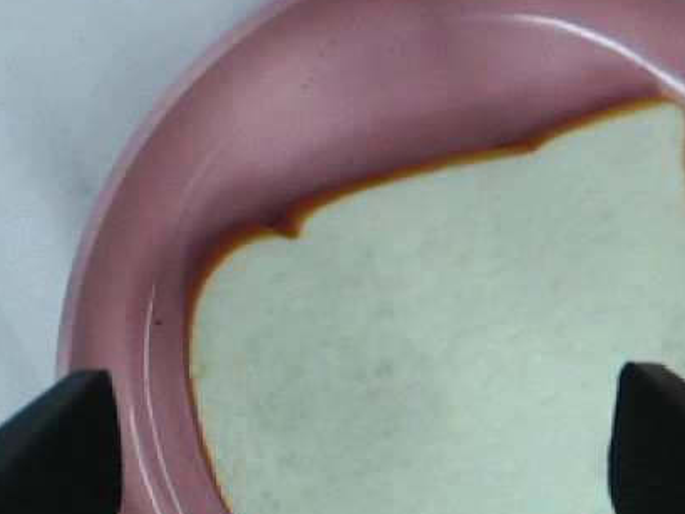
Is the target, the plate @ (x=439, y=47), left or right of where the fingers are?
right
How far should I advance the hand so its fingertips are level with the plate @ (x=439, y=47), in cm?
10.7 cm
